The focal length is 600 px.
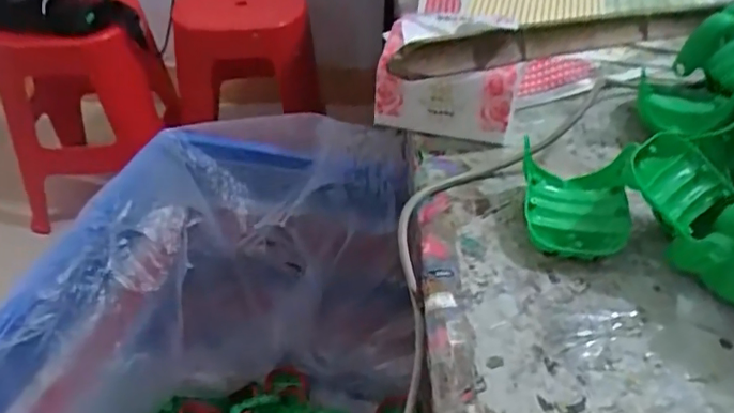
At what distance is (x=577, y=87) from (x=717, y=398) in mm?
325

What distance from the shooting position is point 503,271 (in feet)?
1.471

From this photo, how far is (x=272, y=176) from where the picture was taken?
944mm

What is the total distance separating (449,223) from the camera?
0.479 m

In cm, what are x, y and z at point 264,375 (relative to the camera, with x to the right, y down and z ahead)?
(-17.9, 29.5, 104.8)

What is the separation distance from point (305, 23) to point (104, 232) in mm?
481

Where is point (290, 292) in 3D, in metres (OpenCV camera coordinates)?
(-0.124, 0.140, 0.973)

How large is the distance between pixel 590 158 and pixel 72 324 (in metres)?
0.659

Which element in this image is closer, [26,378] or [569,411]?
[569,411]

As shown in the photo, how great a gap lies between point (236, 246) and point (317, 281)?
0.139m

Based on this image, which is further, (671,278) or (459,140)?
(459,140)

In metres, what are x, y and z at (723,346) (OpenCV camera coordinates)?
(0.241, 0.094, 0.404)

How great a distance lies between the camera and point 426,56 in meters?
0.472

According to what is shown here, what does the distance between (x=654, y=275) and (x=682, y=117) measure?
0.588 ft

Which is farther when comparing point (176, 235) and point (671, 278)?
point (176, 235)

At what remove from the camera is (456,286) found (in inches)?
17.12

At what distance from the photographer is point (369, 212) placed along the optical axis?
862 mm

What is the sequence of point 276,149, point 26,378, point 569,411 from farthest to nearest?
1. point 276,149
2. point 26,378
3. point 569,411

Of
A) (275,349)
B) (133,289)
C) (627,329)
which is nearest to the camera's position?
(627,329)

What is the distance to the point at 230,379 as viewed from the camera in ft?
3.276

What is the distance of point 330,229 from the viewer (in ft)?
2.891

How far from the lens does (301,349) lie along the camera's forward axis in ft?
3.367

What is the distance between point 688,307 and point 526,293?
0.373 feet
